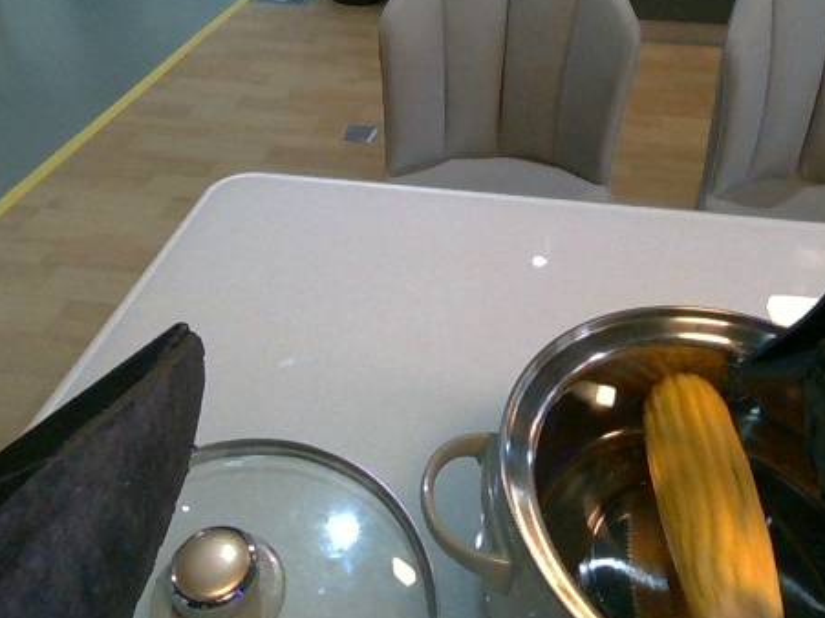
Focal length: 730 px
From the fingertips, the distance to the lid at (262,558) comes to 37.0 centimetres.
